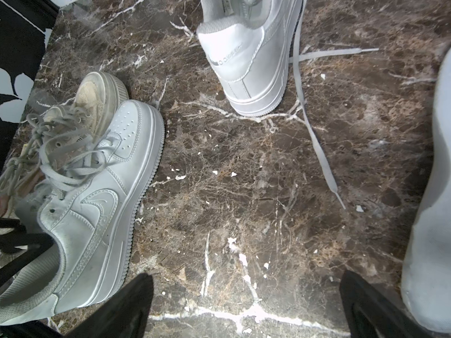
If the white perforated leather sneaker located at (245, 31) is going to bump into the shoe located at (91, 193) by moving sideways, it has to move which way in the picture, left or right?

left

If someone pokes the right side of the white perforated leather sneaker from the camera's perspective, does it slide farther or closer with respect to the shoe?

closer

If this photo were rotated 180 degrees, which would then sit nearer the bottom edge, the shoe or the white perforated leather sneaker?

the white perforated leather sneaker

